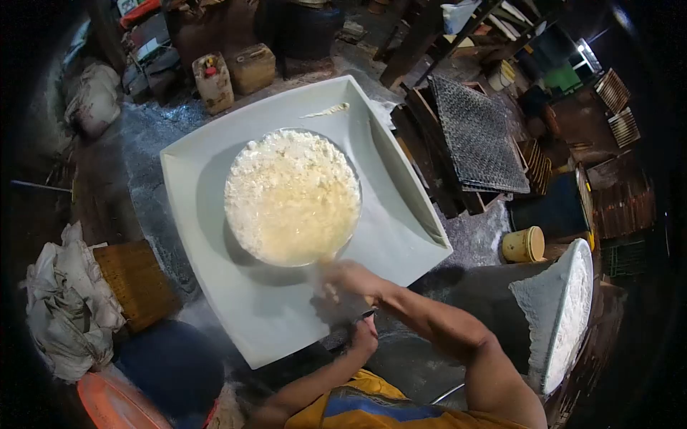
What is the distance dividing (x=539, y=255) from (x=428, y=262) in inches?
82.50

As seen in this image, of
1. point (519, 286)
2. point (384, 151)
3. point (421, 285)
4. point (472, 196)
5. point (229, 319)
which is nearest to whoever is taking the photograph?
point (229, 319)

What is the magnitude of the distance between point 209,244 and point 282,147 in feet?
0.88

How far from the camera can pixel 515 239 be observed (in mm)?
1732

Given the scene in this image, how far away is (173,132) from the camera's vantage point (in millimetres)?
1212

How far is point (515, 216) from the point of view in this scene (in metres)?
1.91

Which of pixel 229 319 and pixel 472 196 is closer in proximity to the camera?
pixel 229 319

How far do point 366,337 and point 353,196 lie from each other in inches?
12.28

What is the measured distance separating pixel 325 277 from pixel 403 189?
0.31 meters

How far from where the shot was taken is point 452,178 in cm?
81.4

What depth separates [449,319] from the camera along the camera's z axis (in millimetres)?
320

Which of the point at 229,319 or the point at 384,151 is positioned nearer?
the point at 229,319

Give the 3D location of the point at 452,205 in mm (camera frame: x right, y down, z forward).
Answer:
(456, -55, 876)

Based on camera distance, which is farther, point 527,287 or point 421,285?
point 421,285

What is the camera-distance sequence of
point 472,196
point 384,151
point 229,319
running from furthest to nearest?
1. point 472,196
2. point 384,151
3. point 229,319

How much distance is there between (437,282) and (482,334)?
1391 mm

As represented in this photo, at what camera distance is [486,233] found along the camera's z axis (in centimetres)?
186.1

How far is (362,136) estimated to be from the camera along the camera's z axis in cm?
56.6

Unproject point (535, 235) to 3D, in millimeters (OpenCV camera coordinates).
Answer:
(1811, 169, 1533)

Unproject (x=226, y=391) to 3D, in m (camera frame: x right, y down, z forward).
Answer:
(-0.778, 1.117, 0.929)

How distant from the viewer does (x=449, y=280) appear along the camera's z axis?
1618 mm

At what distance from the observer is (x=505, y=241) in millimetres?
1875

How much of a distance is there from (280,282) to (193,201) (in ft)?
0.91
